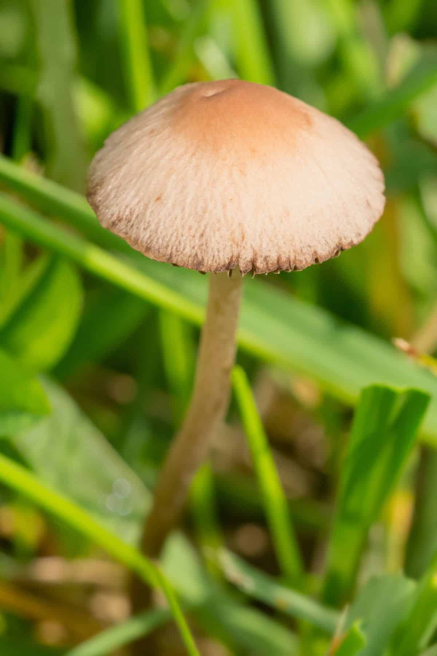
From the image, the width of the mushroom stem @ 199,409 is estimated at 0.3cm.
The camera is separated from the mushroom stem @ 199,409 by 8.6cm.
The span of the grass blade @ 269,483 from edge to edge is 0.2cm.
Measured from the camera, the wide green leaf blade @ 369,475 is 8.3cm away.
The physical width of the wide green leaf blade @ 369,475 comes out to 0.4cm.
